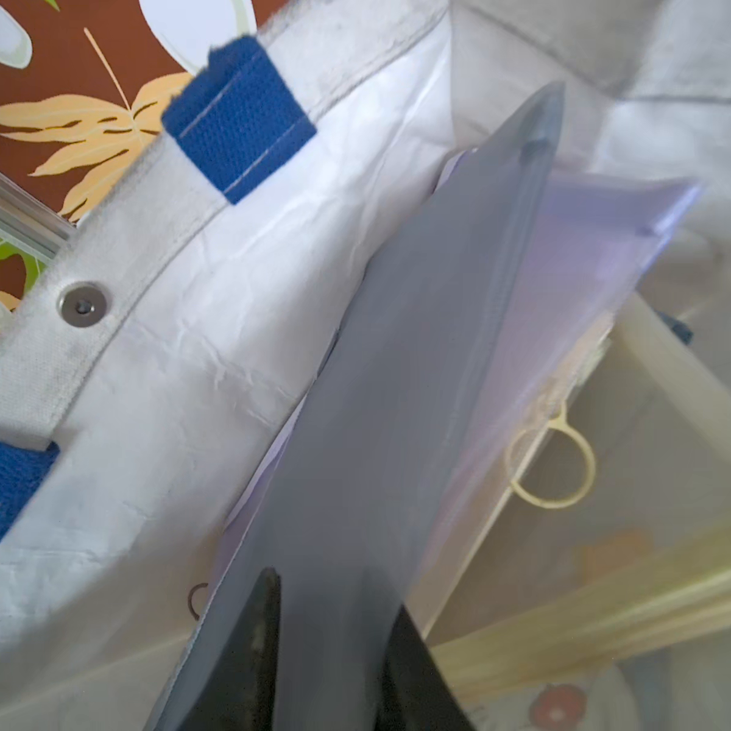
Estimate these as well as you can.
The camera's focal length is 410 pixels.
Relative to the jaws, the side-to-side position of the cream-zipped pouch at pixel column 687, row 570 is 3 in right.
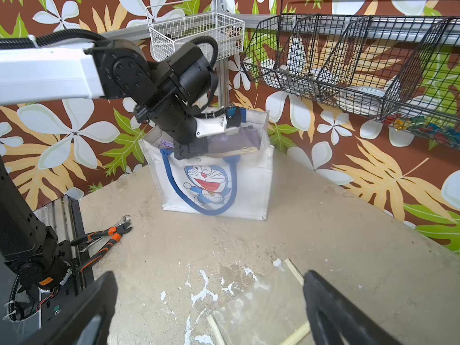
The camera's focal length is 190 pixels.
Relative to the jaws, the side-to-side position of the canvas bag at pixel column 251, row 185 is 4 in right.
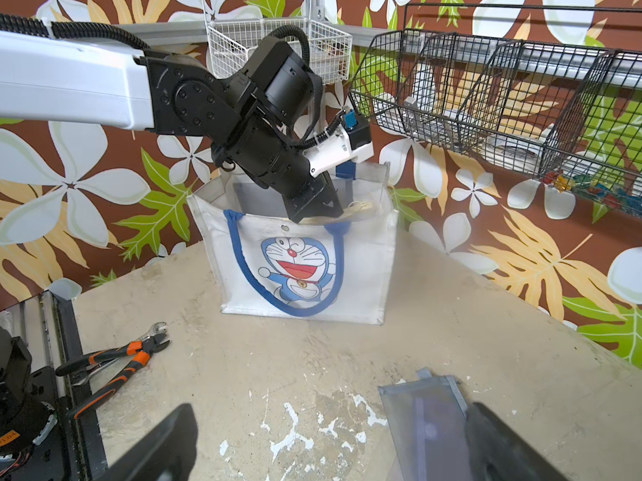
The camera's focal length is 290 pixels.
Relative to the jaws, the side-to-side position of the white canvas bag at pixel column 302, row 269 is 2 in left.
